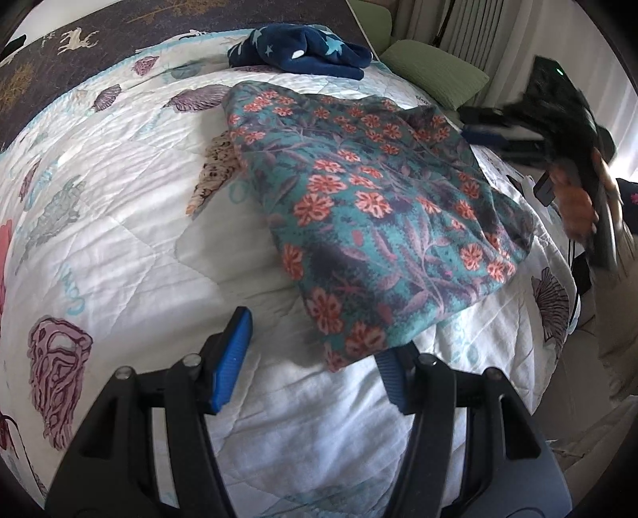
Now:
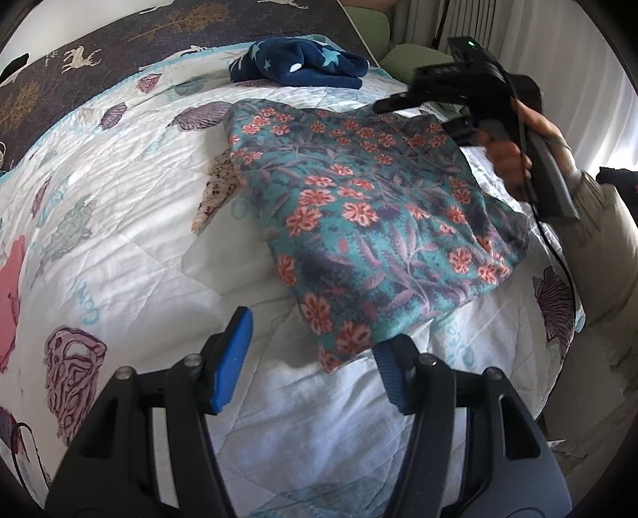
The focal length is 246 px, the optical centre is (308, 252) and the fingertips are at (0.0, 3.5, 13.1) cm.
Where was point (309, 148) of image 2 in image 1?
[313, 132]
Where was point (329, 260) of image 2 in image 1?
[342, 254]
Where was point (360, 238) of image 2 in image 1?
[374, 231]
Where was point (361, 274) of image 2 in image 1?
[376, 273]
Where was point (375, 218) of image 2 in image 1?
[388, 210]
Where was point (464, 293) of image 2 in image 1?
[475, 293]
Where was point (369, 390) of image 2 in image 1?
[376, 388]
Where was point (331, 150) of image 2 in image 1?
[337, 135]
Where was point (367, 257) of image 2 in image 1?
[382, 251]
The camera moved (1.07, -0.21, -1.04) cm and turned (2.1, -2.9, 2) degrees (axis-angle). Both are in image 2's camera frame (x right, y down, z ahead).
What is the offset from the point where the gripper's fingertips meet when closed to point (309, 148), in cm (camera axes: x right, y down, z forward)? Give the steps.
Match in image 1: (313, 132)
Lens distortion: too large to triangulate
Depth ≈ 20.9 cm
Right of the camera ≈ 0.0 cm
Down from the camera ≈ -9.4 cm
From the fingertips = (right, down, depth) - fingertips = (0.0, -9.4, 20.9) - (0.0, 3.5, 13.1) = (0.0, -12.9, 7.8) cm
Would the fingertips close on that exact spot? no
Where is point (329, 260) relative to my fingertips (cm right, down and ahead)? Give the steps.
Match in image 1: (342, 254)
Lens distortion: small
Without the rotation = (342, 254) rotated by (-2.1, 2.9, -2) degrees = (355, 262)
Disparity in x = 355 - 329 = 26 px
Pixels from centre = 355 - 308 = 47 px
Depth = (focal length × move right - pixels from centre × move ahead) / disparity = (246 × 1.07 - 47 × (-1.04)) / 26 = (263.22 - (-48.88)) / 26 = 312.1 / 26 = 12.0 cm
Right of the camera = (x - centre x) × depth / focal length = (329 - 308) × 12.0 / 246 = 1.0 cm
Down from the camera = (y - centre y) × depth / focal length = (260 - 252) × 12.0 / 246 = 0.4 cm
From the fingertips = (right, down, depth) - fingertips = (1.0, 0.4, 12.0) - (0.0, 3.5, 13.1) = (1.0, -3.1, -1.1) cm
Would the fingertips close on that exact spot? no
